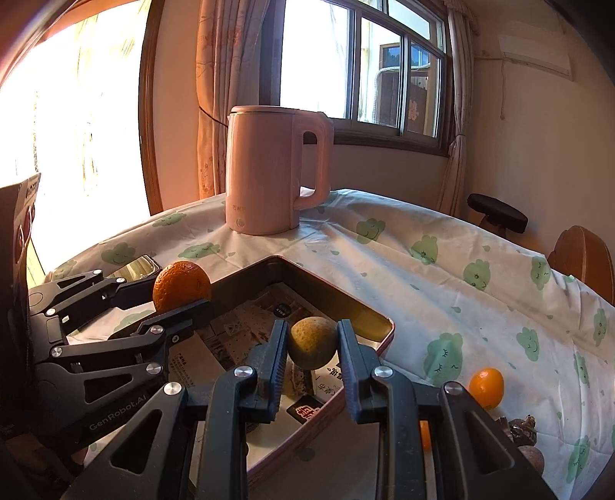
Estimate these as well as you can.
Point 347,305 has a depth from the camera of 20.8 centimeters.
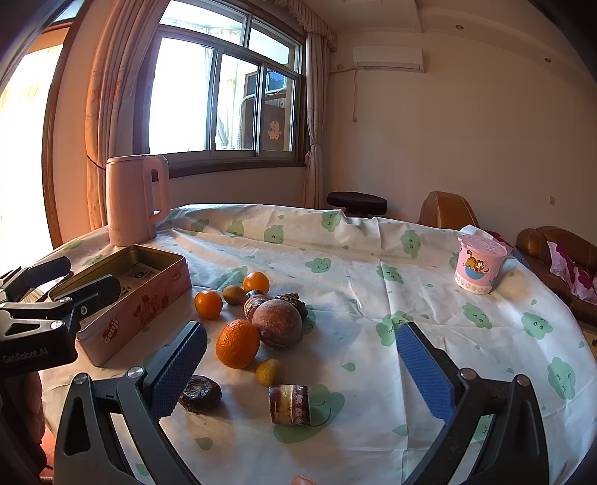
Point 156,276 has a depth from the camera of 24.1 centimeters.
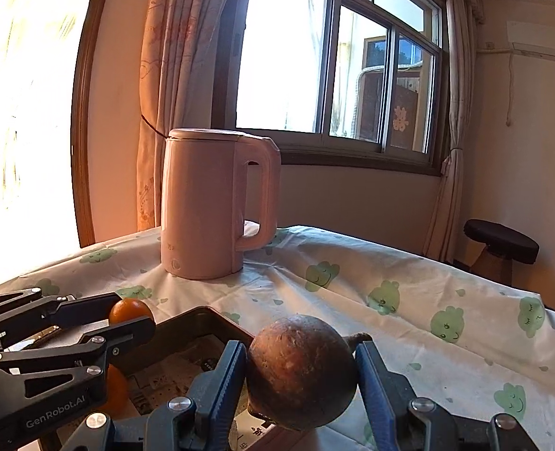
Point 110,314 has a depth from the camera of 16.9 centimeters.
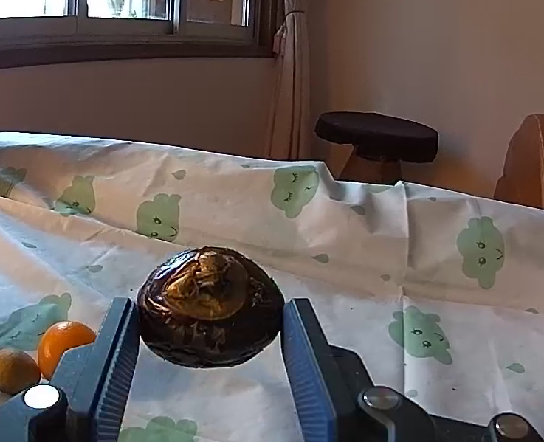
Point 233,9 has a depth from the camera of 215.1 centimeters.
